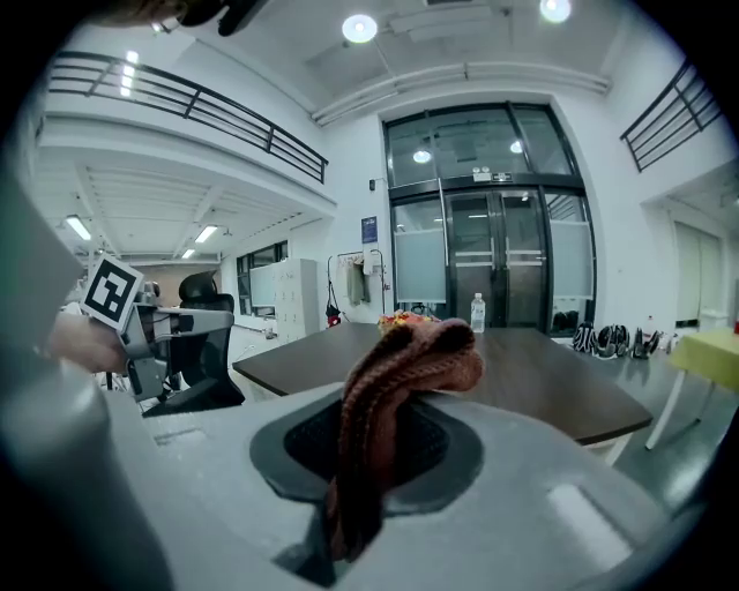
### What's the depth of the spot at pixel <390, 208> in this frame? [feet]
9.8

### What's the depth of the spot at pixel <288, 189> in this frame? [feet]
7.2

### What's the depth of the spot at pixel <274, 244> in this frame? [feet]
13.7

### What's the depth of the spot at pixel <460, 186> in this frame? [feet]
7.8

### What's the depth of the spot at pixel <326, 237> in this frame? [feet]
10.8

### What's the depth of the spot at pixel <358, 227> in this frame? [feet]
9.7

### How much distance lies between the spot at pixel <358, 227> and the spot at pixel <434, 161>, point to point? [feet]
6.2

